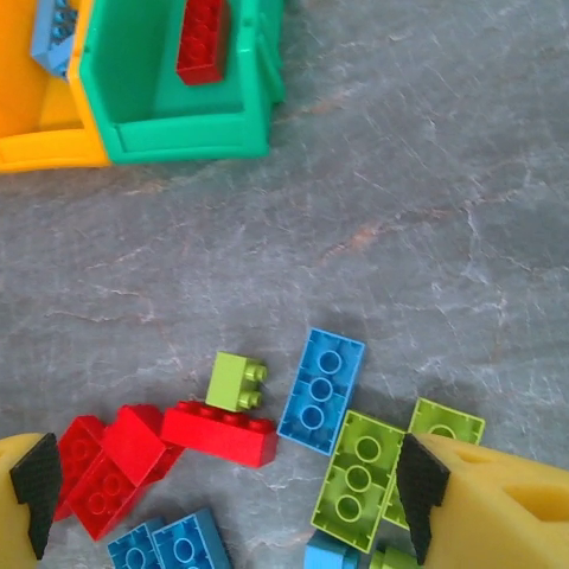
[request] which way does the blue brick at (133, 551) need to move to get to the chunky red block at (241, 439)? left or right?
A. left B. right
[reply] B
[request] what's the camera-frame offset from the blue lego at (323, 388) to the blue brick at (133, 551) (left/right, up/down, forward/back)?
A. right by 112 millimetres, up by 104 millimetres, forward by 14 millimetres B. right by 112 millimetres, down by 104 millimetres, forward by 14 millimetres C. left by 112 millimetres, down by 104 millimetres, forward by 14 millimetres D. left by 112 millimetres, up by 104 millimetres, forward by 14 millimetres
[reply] C
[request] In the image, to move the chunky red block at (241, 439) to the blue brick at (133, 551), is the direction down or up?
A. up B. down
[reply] B
